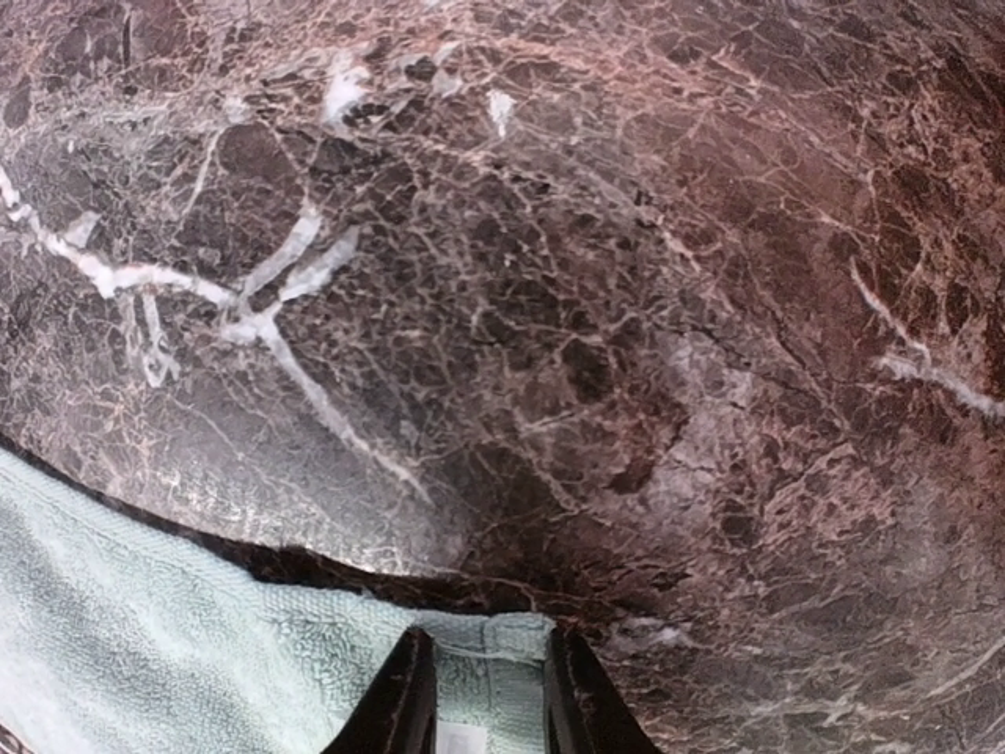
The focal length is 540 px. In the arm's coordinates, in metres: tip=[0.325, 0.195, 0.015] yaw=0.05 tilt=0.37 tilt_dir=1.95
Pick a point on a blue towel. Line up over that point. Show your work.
Blue towel: pixel (145, 644)
Where the gripper would land: (490, 647)
Offset right in the image ≈ -0.088 m
Offset up in the image ≈ -0.016 m
Image right, in the arm's axes = (cos(yaw), sin(yaw)) = (cos(0.05), sin(0.05)) = (0.999, 0.050)
Image up, in the arm's axes = (-sin(yaw), cos(yaw)) = (-0.050, 0.999)
Move = offset right × image right + offset up × image up = -0.088 × (0.999, 0.050) + (-0.016) × (-0.050, 0.999) = (-0.087, -0.020) m
Goal = tip + move = (0.325, 0.195) + (-0.087, -0.020) = (0.238, 0.175) m
Length of the move = √((-0.087)² + (-0.020)²) = 0.089 m
Already lined up (within 0.02 m)? 0.089 ≥ 0.02, so no
